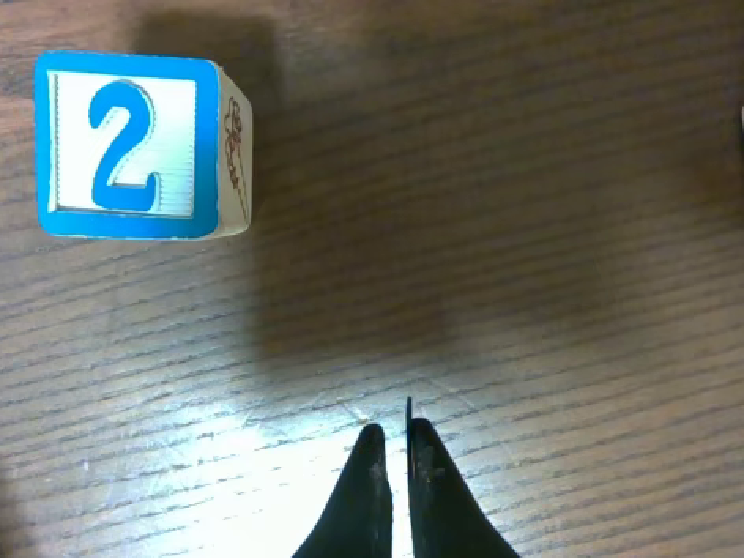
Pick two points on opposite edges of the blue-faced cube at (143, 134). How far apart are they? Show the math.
Real span ≈ 3.0 cm
Edge pixels: (143, 55), (143, 238)
Span in pixels = 238 − 55 = 183 px
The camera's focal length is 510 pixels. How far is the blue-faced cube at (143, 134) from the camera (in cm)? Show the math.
Distance = focal length × real span ÷ span in pixels = 510 × 3.0 ÷ 183 = 8.4 cm
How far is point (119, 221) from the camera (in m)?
0.09
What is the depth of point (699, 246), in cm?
12.4
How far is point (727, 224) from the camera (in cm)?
12.4
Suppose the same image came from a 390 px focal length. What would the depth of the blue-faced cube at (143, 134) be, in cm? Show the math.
Distance = focal length × real span ÷ span in pixels = 390 × 3.0 ÷ 183 = 6.4 cm
